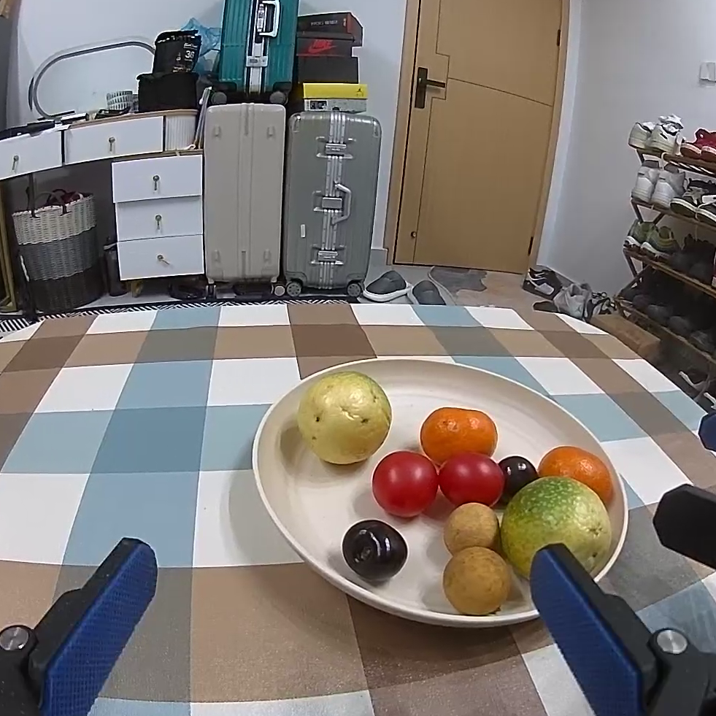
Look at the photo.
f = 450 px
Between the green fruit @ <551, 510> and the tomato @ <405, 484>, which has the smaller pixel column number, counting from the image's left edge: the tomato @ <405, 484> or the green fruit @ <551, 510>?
the tomato
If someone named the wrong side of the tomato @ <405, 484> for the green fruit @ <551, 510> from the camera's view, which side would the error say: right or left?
left
